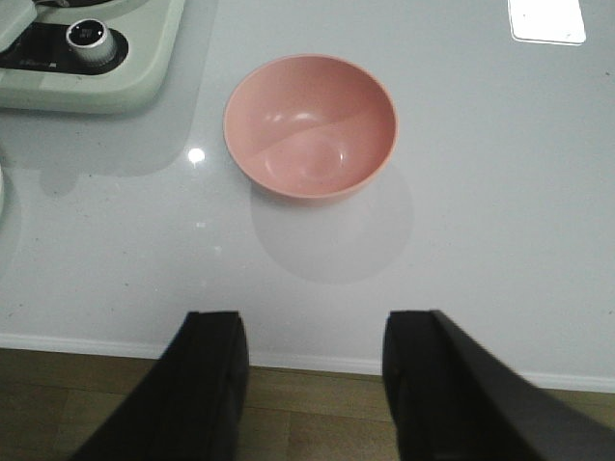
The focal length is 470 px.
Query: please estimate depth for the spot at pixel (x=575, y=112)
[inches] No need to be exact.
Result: 18
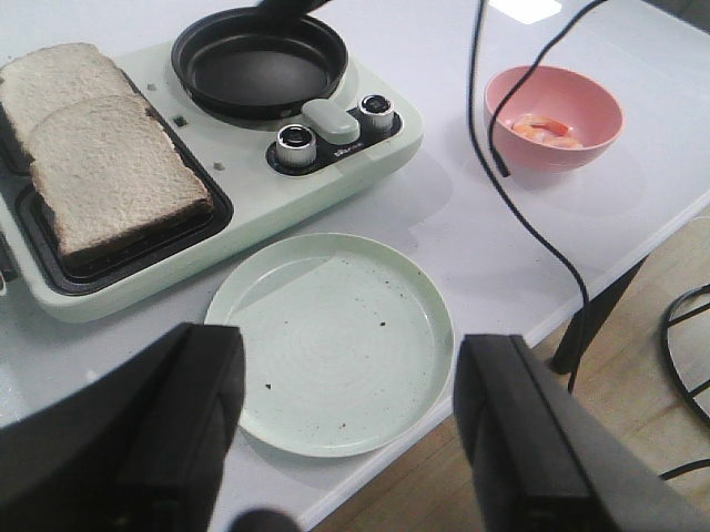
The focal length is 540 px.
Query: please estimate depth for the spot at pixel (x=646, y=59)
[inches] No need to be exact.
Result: 28
